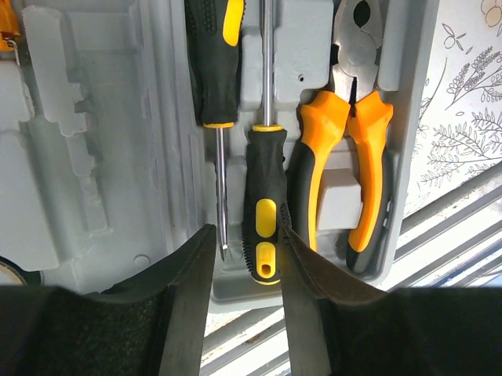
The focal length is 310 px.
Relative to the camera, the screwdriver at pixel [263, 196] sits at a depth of 6 in.
